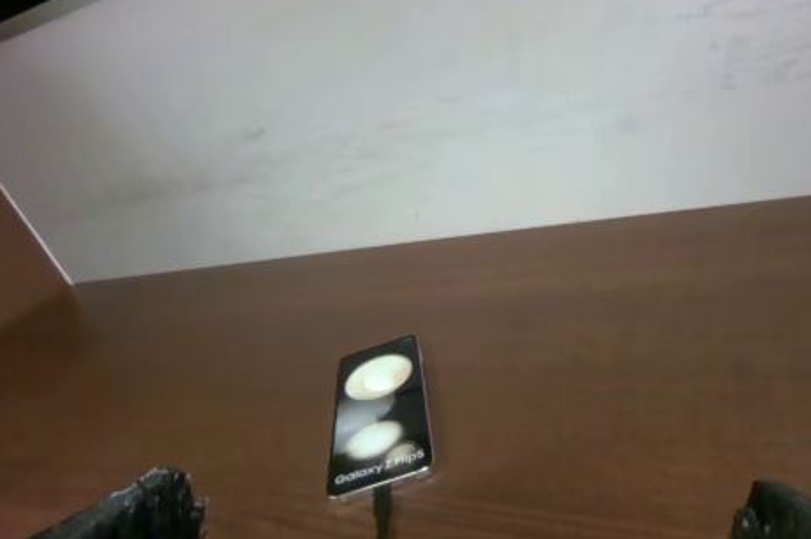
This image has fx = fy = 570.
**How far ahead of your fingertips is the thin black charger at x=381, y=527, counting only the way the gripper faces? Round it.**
roughly 7 in

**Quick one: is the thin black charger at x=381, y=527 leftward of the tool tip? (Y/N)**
Y

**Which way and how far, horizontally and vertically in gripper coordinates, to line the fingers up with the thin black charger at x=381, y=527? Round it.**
2 in to the left / 7 in down

